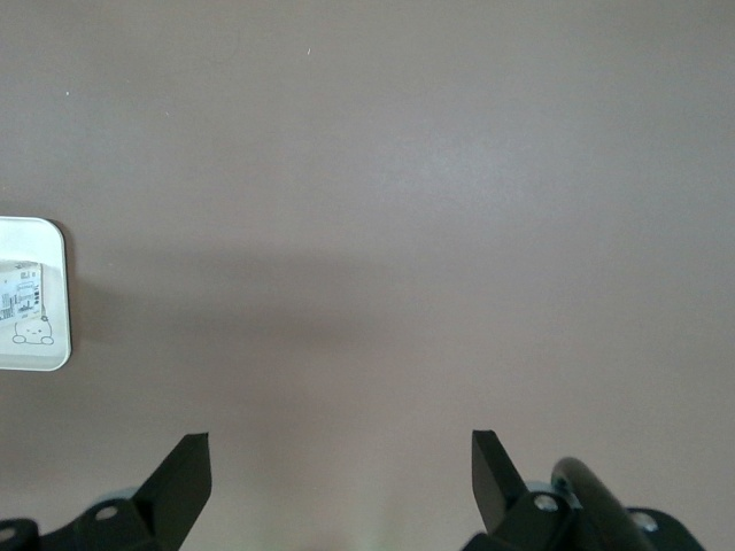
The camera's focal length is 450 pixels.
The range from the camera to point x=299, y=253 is 60.3 cm.
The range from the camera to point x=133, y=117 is 58.1 cm.
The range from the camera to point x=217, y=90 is 57.2 cm.
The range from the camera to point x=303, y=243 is 60.1 cm.
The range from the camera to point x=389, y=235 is 59.6 cm.
